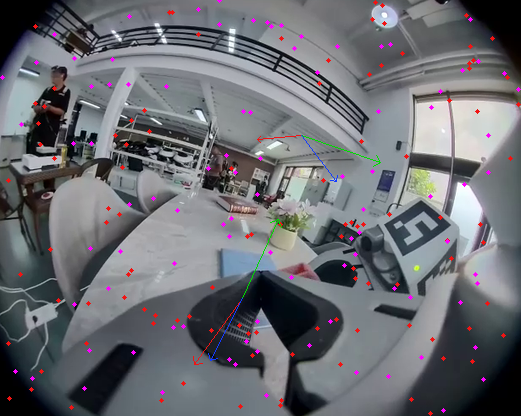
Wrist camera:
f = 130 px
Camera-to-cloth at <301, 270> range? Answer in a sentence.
The cloth at <301, 270> sits about 0.12 m away.
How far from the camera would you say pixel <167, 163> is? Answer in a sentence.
Its depth is about 1.81 m.
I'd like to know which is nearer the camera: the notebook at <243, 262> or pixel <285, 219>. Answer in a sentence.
The notebook at <243, 262> is closer to the camera.
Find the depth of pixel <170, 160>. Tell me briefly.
Depth: 1.92 m.
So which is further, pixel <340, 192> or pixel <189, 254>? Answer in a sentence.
I think pixel <340, 192>.
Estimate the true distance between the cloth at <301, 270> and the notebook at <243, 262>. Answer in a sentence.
That's roughly 0.23 m.
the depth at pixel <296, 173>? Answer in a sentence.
The camera is 5.01 m from pixel <296, 173>.
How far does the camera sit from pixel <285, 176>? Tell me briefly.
Roughly 5.20 m.
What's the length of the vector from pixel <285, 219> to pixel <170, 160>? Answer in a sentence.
It comes to 2.39 m.
